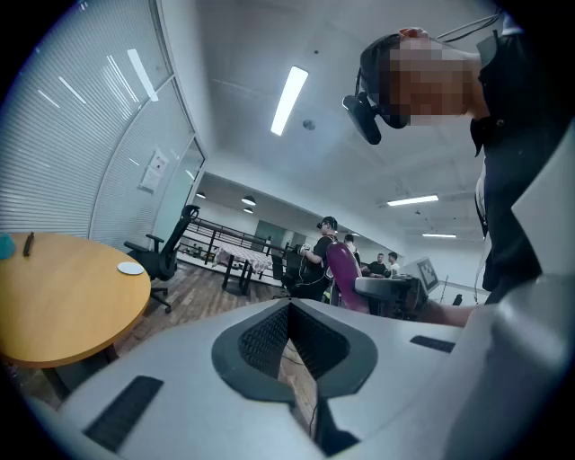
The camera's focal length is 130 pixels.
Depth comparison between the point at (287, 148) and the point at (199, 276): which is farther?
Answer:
the point at (287, 148)
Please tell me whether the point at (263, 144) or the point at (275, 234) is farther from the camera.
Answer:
the point at (275, 234)
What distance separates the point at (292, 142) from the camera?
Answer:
about 2.55 metres
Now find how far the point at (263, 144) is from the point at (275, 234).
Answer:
about 2.71 metres
